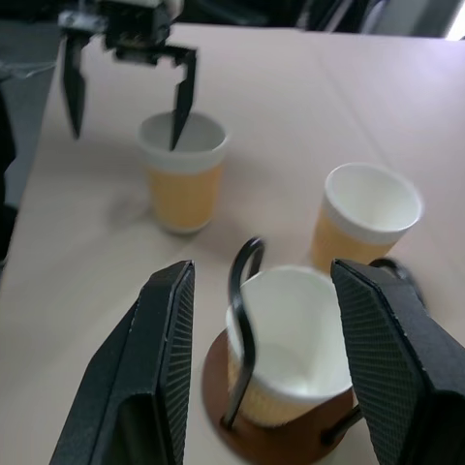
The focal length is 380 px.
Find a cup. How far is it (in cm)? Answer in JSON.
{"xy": [183, 173], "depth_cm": 28.0}
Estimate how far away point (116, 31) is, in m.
0.270
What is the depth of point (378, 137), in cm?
48.2
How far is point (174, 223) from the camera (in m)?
0.324
